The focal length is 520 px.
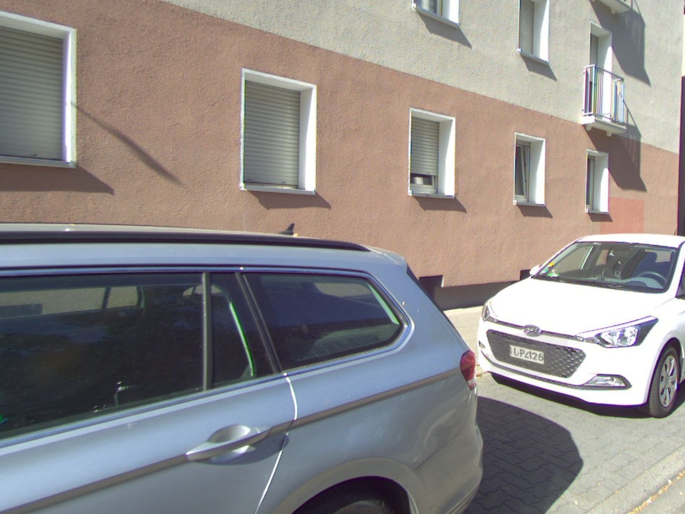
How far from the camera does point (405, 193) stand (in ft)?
26.3

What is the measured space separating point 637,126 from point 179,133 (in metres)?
11.8

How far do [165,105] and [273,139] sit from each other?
1.55 metres

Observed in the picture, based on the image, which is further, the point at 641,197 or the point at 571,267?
the point at 641,197

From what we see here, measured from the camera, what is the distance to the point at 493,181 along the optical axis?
9302 millimetres

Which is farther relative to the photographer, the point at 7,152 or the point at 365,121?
the point at 365,121

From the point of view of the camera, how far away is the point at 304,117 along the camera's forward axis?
23.4 feet

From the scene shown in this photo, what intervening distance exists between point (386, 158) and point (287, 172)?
156 centimetres

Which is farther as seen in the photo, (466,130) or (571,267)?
(466,130)

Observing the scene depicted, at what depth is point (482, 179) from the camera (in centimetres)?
910

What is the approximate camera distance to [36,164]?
16.9 ft

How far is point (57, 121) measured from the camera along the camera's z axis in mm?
5521

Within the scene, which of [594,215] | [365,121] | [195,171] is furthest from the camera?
[594,215]

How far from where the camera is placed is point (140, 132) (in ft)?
18.6

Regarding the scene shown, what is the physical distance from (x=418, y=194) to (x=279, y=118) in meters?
2.51

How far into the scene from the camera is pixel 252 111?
6.78m

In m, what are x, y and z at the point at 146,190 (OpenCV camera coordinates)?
(-2.10, -0.69, 5.76)

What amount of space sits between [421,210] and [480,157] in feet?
5.64

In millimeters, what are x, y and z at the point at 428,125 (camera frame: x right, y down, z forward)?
(1472, -2155, 8659)

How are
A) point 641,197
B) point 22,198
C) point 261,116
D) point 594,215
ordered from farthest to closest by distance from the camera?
point 641,197 → point 594,215 → point 261,116 → point 22,198

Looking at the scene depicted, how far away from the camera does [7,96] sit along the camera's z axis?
17.2 feet

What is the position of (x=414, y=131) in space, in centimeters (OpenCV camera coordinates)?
(121, -202, 850)

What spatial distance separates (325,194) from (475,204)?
3.24 meters
